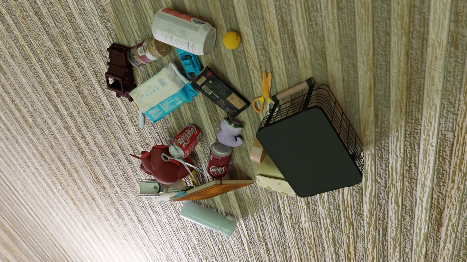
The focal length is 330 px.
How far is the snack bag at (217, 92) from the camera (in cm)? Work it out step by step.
Edge pixels: (198, 74), (242, 111)
Actual size ≈ 14.9 cm
Apparent size = √((242 − 198)² + (111 − 74)²) = 57 px
Depth = focal length × actual size ÷ apparent size = 330 × 14.9 ÷ 57 = 86.3 cm
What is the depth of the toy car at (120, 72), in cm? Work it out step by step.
Edge pixels: (118, 43), (129, 101)
Actual size ≈ 16.8 cm
Apparent size = √((129 − 118)² + (101 − 43)²) = 59 px
Depth = focal length × actual size ÷ apparent size = 330 × 16.8 ÷ 59 = 94.0 cm
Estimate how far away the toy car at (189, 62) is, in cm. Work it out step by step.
Edge pixels: (177, 48), (192, 79)
Actual size ≈ 8.9 cm
Apparent size = √((192 − 177)² + (79 − 48)²) = 34 px
Depth = focal length × actual size ÷ apparent size = 330 × 8.9 ÷ 34 = 86.4 cm
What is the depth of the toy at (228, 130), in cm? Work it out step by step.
Edge pixels: (228, 118), (228, 146)
Actual size ≈ 7.8 cm
Apparent size = 146 − 118 = 28 px
Depth = focal length × actual size ÷ apparent size = 330 × 7.8 ÷ 28 = 91.9 cm
